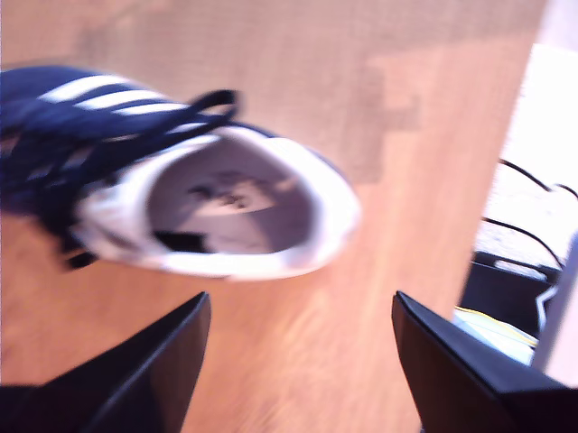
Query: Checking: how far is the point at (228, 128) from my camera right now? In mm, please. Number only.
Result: 201
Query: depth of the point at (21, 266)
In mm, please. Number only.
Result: 292
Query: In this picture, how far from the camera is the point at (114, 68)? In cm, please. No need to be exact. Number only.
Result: 28
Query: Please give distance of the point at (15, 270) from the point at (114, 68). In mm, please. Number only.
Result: 159
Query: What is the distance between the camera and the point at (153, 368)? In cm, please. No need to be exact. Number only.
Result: 9
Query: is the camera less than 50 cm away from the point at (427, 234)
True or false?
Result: True
